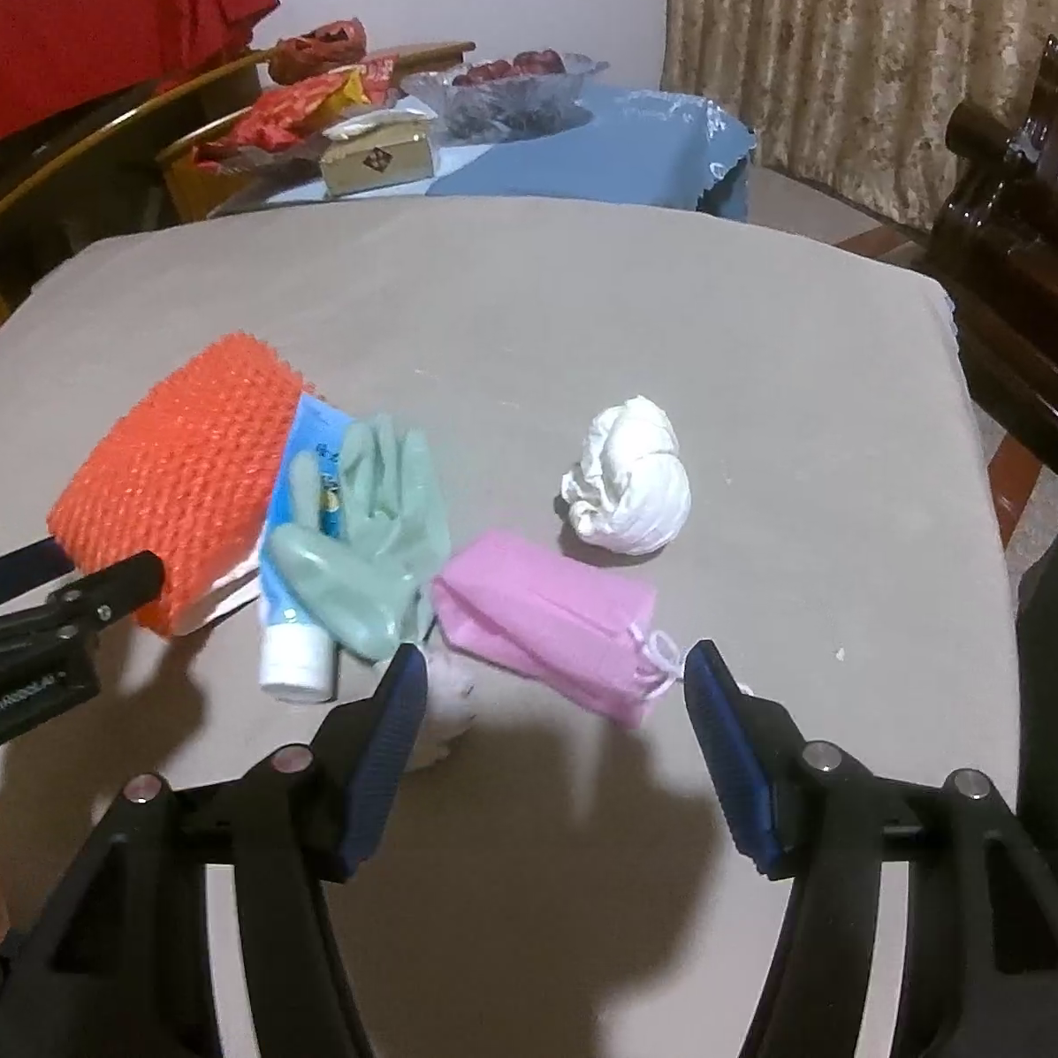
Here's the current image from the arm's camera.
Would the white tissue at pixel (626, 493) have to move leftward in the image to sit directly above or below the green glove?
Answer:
yes
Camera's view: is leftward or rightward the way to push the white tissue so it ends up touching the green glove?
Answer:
leftward
